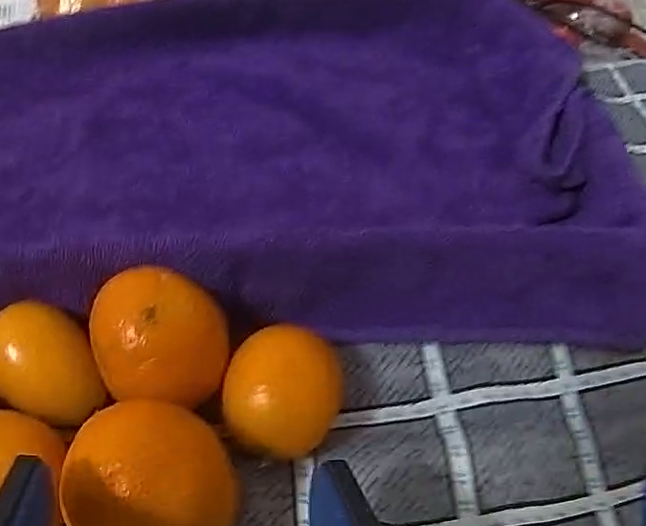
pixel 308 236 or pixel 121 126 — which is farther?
pixel 121 126

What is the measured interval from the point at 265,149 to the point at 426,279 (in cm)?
10.7

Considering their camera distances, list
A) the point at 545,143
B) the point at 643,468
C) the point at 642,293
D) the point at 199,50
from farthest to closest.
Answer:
1. the point at 199,50
2. the point at 545,143
3. the point at 642,293
4. the point at 643,468

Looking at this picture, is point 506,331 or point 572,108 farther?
point 572,108

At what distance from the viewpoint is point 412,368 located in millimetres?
176

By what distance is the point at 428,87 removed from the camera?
283 millimetres

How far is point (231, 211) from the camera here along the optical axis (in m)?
0.219

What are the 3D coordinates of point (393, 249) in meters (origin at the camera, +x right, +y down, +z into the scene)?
(0.020, -0.004, 0.163)

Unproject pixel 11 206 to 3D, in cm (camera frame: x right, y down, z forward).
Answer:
(-13.1, -2.7, 22.5)

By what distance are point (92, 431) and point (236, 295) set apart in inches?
2.38

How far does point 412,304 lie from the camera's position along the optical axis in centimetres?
17.2

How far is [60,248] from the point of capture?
0.160m

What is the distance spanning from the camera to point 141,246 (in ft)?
0.525

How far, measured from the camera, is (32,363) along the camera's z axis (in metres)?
0.147

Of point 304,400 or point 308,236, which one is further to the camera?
point 308,236

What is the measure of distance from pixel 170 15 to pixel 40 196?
0.138 m

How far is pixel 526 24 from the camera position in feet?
0.905

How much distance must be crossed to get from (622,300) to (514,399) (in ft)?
0.157

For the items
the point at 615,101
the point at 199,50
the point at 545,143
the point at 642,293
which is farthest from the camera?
the point at 199,50

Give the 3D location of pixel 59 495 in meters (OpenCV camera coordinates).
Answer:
(-0.058, 0.053, 0.116)

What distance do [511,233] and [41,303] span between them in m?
0.139

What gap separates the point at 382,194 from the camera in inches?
8.82

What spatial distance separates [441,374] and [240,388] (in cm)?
6.4
